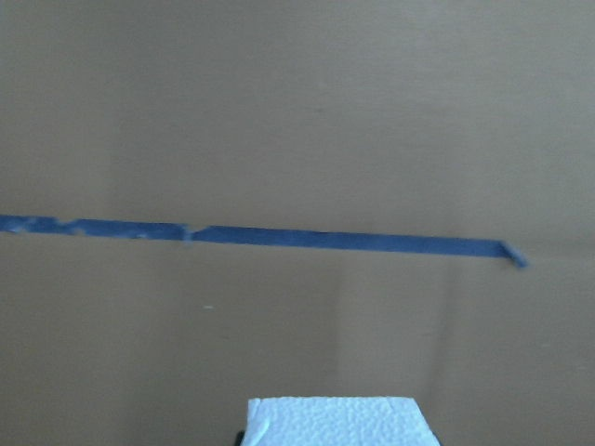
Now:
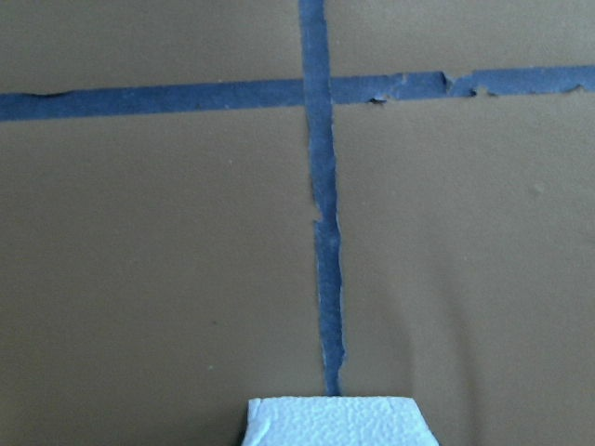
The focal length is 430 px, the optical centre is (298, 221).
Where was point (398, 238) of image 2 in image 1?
[19, 317]
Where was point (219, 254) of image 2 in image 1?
out of view
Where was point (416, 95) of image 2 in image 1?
[40, 229]
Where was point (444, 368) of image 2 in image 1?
[37, 402]
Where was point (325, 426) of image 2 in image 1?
moved
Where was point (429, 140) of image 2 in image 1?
[45, 258]
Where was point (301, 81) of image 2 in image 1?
out of view
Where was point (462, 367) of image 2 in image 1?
[48, 404]
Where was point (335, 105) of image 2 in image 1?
out of view
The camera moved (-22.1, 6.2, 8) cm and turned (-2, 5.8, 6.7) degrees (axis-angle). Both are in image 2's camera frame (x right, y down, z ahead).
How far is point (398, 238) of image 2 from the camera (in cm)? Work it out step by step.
Match in image 1: (19, 317)
Lens distortion: small
Without the rotation = (19, 317) rotated by (2, -5.8, -6.7) degrees = (-31, 344)
Parallax in x = -31 - 398 = -429 px
Pixels from centre = -31 - 298 = -329 px
Depth = (focal length * move right - pixels from centre * move ahead) / parallax = (430 * (-22.1) - (-329) * 8) / (-429) = (-9503 - (-2632)) / (-429) = -6871 / (-429) = 16.0 cm
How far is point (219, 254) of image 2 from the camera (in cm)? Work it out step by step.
Match in image 1: out of view, so can't triangulate
Depth ≈ 15.7 cm
